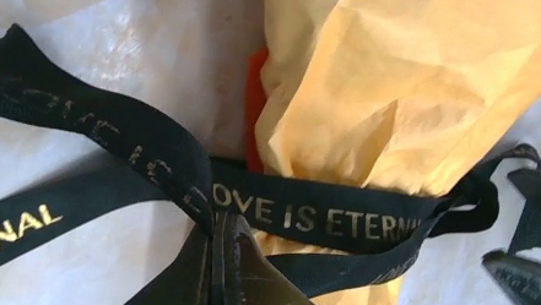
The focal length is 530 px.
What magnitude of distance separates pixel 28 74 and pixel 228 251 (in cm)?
9.4

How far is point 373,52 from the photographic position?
164 millimetres

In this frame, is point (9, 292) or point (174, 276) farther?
point (9, 292)

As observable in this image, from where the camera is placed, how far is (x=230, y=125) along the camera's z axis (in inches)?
9.07

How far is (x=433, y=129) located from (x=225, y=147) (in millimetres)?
87

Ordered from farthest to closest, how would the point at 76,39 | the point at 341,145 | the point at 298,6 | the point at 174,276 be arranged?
the point at 341,145 → the point at 76,39 → the point at 298,6 → the point at 174,276

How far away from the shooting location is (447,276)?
40.8 cm

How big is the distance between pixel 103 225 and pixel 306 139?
0.292 ft

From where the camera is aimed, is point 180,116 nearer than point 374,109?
No

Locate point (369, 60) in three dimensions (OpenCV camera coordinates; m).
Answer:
(0.030, -0.028, 0.168)

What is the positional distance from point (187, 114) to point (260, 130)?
42mm

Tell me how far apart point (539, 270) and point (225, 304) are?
0.215 m

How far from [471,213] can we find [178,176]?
0.260 meters

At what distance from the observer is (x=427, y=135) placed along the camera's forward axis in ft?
0.638

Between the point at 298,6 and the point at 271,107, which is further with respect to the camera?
the point at 271,107

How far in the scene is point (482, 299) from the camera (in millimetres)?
463

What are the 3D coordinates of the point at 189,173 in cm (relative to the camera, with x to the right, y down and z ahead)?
(-2.2, 0.6, 14.4)

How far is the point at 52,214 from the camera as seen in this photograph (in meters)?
0.190

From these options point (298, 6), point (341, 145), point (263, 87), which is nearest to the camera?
point (298, 6)

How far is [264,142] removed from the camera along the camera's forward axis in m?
0.184

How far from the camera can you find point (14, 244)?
0.185 metres

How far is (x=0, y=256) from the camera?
18.3 cm

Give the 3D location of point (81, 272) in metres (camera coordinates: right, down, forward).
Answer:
(-0.077, 0.049, 0.210)
